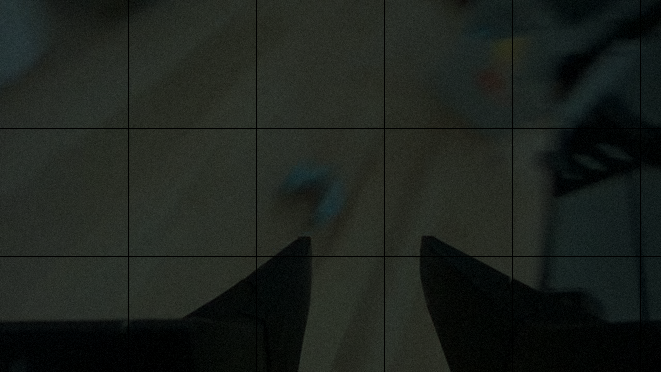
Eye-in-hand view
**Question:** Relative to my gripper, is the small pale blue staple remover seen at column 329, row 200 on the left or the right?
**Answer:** left

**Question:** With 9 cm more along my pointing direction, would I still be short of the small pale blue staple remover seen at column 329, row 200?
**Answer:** yep

